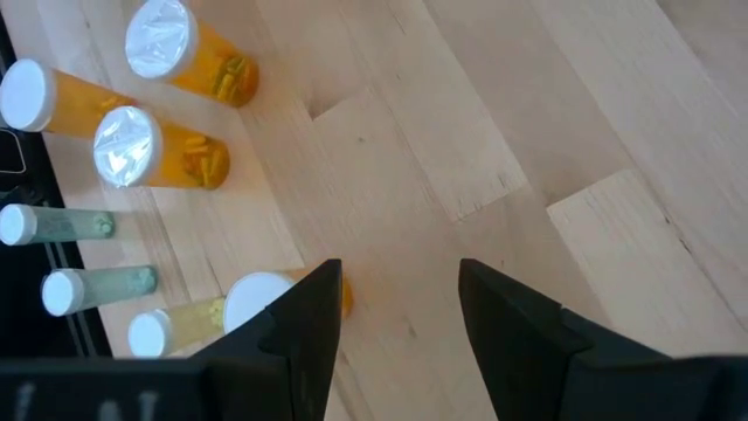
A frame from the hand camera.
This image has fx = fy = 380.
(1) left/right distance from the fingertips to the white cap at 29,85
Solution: left 22.4 centimeters
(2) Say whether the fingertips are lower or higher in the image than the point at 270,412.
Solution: higher
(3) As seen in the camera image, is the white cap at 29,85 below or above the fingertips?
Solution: above
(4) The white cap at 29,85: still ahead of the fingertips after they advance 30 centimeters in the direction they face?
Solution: no
